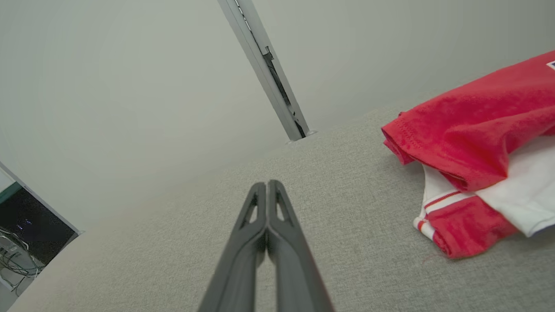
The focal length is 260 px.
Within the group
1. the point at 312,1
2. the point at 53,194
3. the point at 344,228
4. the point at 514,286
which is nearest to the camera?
the point at 514,286

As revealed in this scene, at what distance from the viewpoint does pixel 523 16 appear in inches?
22.57

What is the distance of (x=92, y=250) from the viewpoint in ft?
1.593

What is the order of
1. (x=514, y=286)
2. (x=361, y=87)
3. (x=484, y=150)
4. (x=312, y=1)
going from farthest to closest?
(x=361, y=87) → (x=312, y=1) → (x=484, y=150) → (x=514, y=286)

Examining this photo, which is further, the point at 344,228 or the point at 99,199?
the point at 99,199

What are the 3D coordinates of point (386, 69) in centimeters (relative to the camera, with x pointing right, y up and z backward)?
(27.6, 22.1, -65.7)

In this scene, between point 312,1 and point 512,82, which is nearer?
point 512,82

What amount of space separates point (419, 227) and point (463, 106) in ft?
0.377

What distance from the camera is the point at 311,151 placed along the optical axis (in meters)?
0.402

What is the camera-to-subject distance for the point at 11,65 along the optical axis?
25.63 inches

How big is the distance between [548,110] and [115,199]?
42.22 inches

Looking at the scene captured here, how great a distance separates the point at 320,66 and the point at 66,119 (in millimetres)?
773

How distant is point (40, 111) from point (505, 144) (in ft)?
3.426

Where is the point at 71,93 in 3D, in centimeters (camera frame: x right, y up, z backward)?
(-60.3, 18.2, -69.7)

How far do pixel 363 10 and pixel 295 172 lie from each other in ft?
1.507

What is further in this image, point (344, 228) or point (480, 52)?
point (480, 52)

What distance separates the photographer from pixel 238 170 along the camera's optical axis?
466mm

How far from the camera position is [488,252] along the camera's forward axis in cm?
18.1

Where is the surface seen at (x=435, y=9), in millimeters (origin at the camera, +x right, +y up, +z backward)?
(360, 335, -579)

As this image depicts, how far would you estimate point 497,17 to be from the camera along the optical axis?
1.898 ft

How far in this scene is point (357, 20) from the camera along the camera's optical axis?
0.599m

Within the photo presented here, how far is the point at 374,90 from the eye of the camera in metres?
0.686

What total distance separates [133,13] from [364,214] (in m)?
0.697
